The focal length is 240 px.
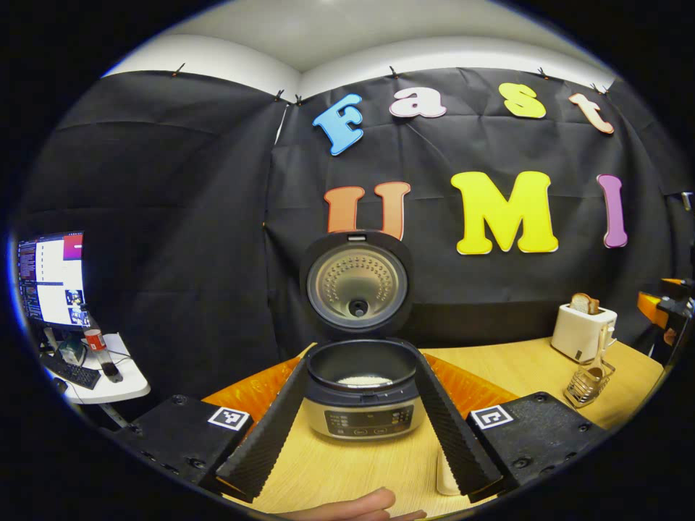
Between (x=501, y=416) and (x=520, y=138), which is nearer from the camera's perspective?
(x=501, y=416)

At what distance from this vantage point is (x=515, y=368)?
1.340ft

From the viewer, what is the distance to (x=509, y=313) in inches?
22.26

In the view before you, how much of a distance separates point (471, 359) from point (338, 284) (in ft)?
1.518

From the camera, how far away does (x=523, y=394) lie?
0.291 meters

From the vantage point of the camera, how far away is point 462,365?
508 millimetres

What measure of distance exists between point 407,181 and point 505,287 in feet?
1.634

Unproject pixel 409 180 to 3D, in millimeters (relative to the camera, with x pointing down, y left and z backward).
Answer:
(-302, -200, -697)

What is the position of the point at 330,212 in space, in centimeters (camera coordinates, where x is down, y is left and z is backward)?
(-19.4, 6.2, -80.0)

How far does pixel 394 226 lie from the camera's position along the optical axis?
71.5cm

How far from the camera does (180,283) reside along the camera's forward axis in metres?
0.647

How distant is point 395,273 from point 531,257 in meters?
0.468

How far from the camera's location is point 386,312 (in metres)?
0.431

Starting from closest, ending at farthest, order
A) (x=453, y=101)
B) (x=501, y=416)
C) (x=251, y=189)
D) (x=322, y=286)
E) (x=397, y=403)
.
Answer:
(x=501, y=416), (x=397, y=403), (x=322, y=286), (x=453, y=101), (x=251, y=189)

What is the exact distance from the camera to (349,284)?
1.433 feet

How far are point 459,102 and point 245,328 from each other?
50.04 inches

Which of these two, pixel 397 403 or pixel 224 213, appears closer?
pixel 397 403

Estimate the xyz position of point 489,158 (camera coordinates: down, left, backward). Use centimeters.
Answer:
(-37.0, -43.9, -55.4)

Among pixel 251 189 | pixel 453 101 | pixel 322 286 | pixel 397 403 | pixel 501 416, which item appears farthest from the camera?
pixel 251 189

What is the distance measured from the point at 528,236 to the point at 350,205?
596 mm

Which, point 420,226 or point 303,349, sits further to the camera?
point 303,349

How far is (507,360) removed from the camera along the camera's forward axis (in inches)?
18.26

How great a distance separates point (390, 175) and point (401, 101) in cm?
39.1
